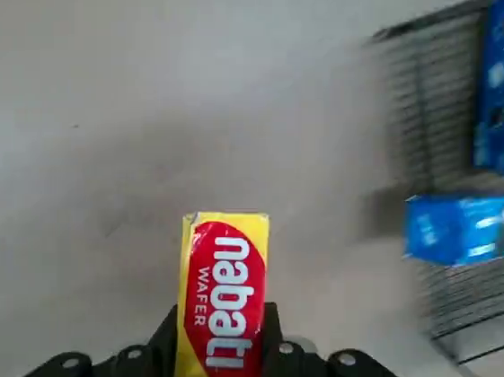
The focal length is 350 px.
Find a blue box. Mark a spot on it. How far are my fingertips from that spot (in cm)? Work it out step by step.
Where the fingertips would meet: at (225, 317), depth ≈ 15.6 cm
Blue box: at (452, 230), depth ≈ 30.1 cm
Ahead = object depth − fingertip depth = 30.1 − 15.6 = 14.5 cm
Right of the fingertips ≈ 19.0 cm
Down from the fingertips ≈ -2.4 cm
Distance = √(ahead² + right² + down²) = √(14.5² + 19.0² + (-2.4)²) = 24.0 cm
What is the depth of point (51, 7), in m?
0.319
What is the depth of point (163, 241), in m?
0.397
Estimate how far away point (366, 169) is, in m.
0.401
